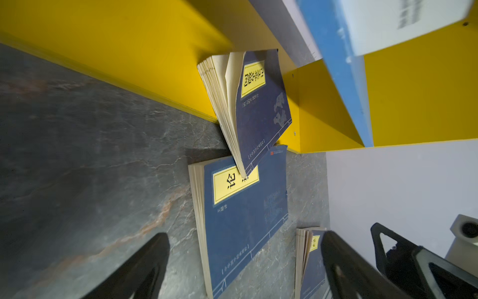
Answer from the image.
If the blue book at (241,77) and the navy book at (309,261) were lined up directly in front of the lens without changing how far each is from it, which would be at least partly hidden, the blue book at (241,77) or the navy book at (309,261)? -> the navy book
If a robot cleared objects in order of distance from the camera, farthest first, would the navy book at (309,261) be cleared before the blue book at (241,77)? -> yes
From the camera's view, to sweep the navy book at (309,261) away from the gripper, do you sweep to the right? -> yes
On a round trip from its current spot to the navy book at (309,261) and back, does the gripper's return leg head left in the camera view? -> yes
